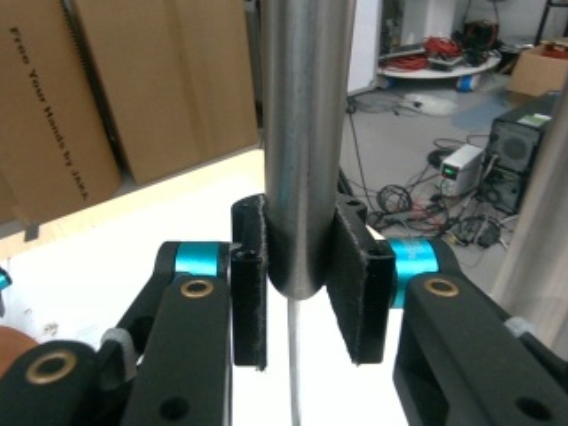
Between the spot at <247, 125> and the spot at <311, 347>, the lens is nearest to the spot at <311, 347>.
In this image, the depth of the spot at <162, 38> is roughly 5.5 feet.
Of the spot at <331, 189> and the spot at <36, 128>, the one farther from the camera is the spot at <36, 128>.
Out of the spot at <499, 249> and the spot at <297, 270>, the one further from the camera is the spot at <499, 249>.
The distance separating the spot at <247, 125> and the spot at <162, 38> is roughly 2.1 feet.
